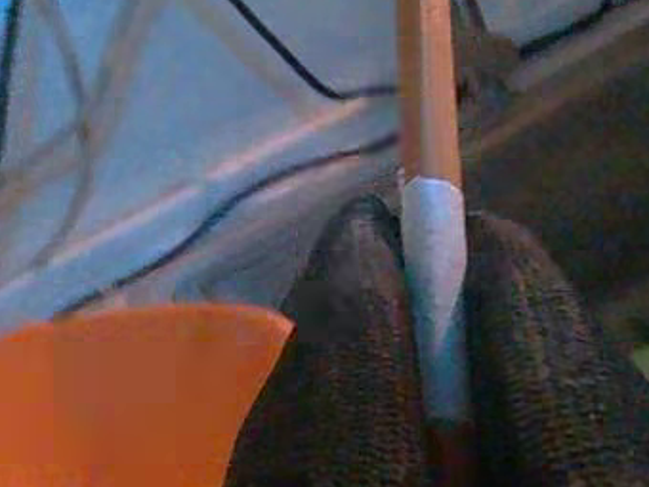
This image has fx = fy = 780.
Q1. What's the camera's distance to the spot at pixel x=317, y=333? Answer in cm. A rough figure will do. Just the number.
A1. 7

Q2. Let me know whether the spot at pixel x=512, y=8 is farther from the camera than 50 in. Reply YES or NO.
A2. NO

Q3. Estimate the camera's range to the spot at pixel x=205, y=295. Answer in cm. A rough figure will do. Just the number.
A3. 44

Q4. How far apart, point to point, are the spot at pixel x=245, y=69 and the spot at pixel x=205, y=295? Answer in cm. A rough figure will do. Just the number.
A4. 17

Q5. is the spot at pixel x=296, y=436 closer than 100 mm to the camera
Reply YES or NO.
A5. YES

